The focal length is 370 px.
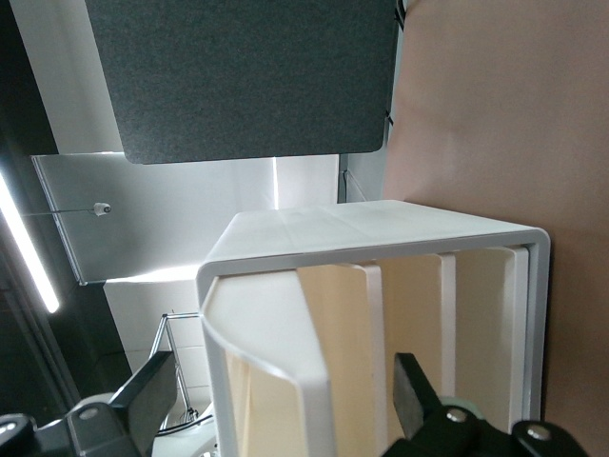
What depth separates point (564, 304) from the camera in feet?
0.99

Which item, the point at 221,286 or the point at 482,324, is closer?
the point at 221,286

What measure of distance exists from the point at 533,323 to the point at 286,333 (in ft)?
0.80

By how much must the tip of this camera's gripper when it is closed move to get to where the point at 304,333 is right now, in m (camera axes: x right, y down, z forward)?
(0.009, -0.010, 0.027)

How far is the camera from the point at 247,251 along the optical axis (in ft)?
0.99

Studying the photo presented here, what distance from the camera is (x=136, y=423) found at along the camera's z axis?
0.12m

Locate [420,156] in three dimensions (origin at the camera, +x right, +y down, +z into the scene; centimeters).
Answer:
(17.3, -11.6, 56.5)

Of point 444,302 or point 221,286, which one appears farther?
point 444,302

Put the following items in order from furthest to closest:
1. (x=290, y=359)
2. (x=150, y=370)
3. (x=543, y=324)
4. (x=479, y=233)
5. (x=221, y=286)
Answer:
(x=543, y=324) → (x=479, y=233) → (x=221, y=286) → (x=290, y=359) → (x=150, y=370)

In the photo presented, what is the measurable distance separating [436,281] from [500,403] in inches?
5.67

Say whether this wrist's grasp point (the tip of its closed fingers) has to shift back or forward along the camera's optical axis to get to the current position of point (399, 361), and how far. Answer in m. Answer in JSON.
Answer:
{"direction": "back", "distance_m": 0.023}

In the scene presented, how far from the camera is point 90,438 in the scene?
92mm

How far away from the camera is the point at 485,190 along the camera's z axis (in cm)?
40.1

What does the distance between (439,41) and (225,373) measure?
0.47 m

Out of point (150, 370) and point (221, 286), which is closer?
point (150, 370)

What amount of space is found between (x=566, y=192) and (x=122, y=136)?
277.6 cm

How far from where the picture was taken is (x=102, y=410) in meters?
0.11

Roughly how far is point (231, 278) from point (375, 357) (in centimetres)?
13.4

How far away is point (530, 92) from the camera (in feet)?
1.06

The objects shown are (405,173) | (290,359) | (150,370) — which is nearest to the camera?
(150,370)

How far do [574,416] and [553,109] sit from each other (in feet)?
0.82

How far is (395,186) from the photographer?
2.223 feet

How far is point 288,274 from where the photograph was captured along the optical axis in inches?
11.28

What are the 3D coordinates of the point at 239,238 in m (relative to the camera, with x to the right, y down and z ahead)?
(-0.068, 0.006, 0.370)

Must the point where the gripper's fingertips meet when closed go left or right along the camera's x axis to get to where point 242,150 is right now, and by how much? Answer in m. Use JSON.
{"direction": "left", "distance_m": 0.469}

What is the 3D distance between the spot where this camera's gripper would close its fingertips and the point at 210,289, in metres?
0.11

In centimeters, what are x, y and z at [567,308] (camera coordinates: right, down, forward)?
(21.2, 6.2, 29.8)
